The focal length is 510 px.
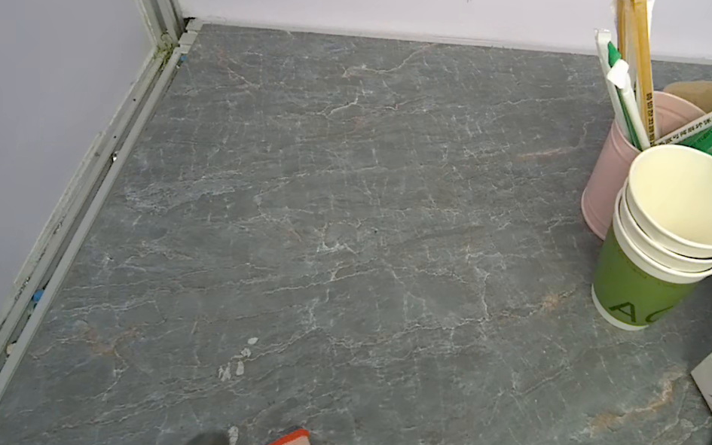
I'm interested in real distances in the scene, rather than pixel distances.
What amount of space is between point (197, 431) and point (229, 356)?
0.052 meters

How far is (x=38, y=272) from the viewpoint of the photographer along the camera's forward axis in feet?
1.739

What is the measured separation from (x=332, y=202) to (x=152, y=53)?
356 mm

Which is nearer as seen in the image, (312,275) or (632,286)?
(632,286)

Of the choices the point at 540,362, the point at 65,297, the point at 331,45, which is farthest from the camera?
the point at 331,45

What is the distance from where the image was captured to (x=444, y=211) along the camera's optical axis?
503mm

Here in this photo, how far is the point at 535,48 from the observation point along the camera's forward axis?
66.0 centimetres

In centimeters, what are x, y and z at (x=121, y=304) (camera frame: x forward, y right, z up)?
(47.2, -18.5, -6.0)

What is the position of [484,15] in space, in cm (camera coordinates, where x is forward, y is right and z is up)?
(66.1, 18.0, 26.9)

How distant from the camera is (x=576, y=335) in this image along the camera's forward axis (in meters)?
0.419

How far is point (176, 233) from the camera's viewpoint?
51.0 cm

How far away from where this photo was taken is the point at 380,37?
0.674m

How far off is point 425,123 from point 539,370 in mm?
288

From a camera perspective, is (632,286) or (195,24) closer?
(632,286)

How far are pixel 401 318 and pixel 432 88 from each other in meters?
0.291

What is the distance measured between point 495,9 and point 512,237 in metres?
0.336

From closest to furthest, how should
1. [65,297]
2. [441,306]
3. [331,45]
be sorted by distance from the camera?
[441,306], [65,297], [331,45]

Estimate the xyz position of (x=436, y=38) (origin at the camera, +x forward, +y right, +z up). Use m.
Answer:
(0.665, 0.112, 0.236)

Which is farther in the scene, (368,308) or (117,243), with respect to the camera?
(117,243)

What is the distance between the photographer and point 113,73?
64.1cm

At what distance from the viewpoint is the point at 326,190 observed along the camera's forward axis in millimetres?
528

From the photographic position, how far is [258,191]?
1.748 ft

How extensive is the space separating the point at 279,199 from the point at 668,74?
52.7 cm
